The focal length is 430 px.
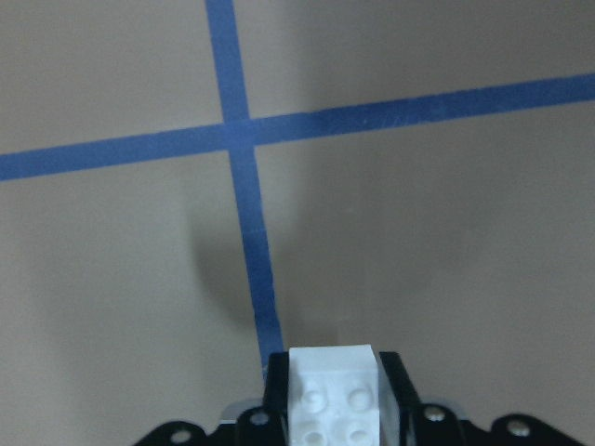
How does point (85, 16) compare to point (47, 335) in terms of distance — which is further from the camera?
point (47, 335)

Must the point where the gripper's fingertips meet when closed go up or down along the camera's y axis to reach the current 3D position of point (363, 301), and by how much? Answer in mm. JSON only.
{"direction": "up", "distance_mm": 26}

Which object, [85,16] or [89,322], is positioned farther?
[89,322]

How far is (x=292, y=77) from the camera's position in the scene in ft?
0.524

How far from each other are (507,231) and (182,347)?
5.49 inches

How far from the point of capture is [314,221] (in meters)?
0.170

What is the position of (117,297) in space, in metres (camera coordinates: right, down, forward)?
(-0.074, 0.030, 0.175)

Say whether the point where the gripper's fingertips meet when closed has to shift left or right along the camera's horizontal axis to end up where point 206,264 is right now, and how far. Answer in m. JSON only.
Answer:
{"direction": "left", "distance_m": 0.050}

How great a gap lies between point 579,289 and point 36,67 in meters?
0.228

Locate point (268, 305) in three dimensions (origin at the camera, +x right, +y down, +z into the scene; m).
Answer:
(-0.013, 0.033, 0.176)

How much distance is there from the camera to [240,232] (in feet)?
0.559

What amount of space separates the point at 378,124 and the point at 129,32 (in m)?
0.097

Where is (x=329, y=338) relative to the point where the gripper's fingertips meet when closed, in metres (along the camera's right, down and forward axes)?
(0.000, -0.010, 0.018)

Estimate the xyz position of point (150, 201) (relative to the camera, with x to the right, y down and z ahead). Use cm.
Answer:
(-5.8, -0.9, 16.8)

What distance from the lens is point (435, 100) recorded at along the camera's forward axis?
0.161m

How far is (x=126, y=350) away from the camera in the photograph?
7.06 inches

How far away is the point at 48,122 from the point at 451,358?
185 millimetres

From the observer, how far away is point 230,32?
0.157 meters

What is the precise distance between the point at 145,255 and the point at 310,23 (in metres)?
0.108

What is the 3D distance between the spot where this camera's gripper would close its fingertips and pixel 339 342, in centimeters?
2.1

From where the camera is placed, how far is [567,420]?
18.5 cm

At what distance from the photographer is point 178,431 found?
0.343ft

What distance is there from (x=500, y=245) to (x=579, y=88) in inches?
2.57

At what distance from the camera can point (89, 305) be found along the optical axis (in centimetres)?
17.6
